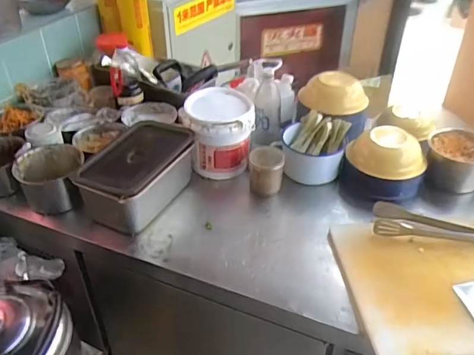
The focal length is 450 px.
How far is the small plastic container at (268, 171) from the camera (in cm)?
112.8
